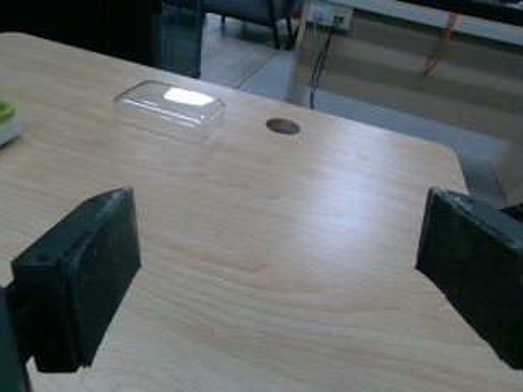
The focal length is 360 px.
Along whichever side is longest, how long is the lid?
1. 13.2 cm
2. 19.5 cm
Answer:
1.
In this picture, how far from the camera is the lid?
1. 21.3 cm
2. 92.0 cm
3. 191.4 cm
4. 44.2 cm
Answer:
4.
